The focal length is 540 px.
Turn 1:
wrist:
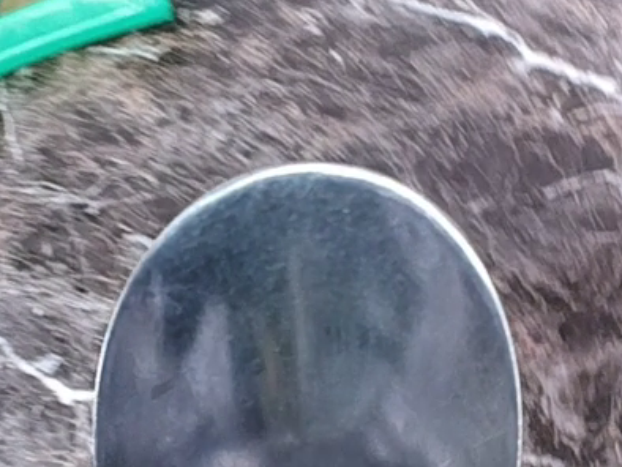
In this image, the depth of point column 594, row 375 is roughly 20.3 centimeters.
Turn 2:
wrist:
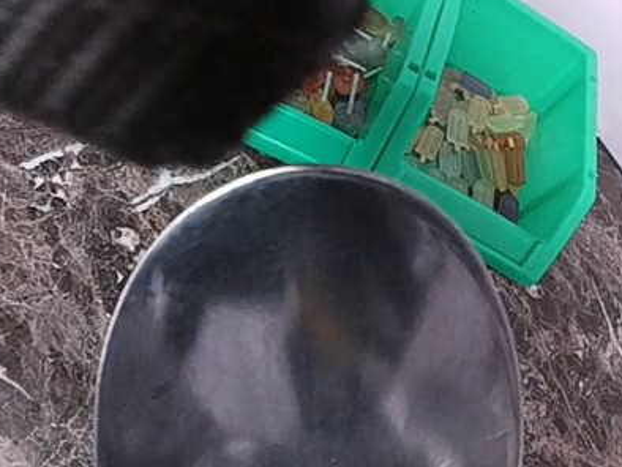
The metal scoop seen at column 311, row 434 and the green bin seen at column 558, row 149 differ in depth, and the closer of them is the metal scoop.
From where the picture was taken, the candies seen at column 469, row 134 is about 36.7 centimeters away.
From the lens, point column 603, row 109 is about 43.6 centimeters away.
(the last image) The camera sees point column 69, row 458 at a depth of 22.6 centimeters.
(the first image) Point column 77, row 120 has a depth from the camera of 25.3 centimeters.
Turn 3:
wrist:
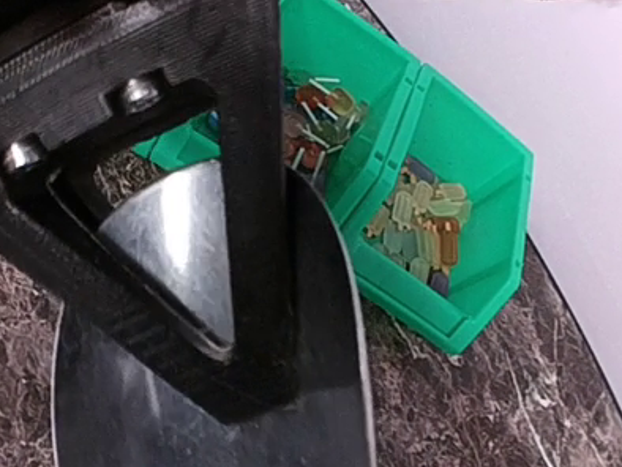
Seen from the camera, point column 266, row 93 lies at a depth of 7.7 centimeters.
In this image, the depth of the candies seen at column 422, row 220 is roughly 42.1 centimeters.
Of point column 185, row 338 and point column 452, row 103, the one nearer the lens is point column 185, row 338.
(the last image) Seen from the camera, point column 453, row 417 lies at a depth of 36.7 centimeters.
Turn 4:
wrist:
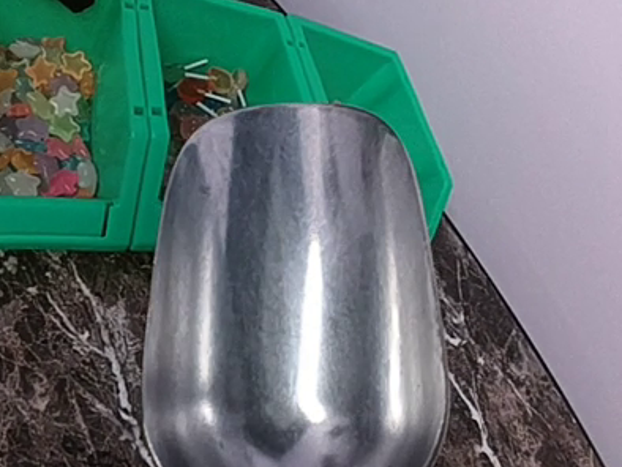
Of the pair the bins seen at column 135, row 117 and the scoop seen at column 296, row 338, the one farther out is the bins.
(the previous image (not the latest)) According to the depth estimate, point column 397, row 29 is 56.7 centimeters from the camera.
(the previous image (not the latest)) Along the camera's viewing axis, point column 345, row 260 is 9.0 centimeters out.
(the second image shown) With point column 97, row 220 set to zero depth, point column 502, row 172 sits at 7.5 centimeters.
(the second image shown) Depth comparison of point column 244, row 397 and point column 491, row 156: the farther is point column 491, row 156.
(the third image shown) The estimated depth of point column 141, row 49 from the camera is 7.0 centimeters.
